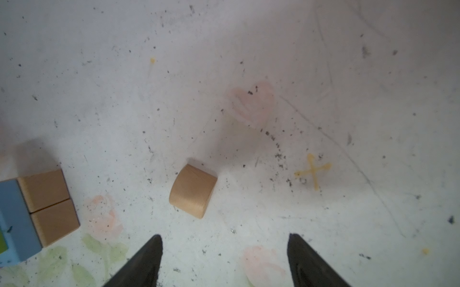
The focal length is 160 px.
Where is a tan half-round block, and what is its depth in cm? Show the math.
Pixel: (194, 184)
Edges: (174, 182), (209, 198)
Span in the image = √((209 − 174)² + (198 − 182)²) = 38 px
Physical span ≈ 3.0 cm
Distance from the camera = focal length × physical span ÷ span in the image = 160 × 3.0 ÷ 38 = 12.6 cm
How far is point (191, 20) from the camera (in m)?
0.12
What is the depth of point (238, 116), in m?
0.12
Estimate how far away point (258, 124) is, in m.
0.12
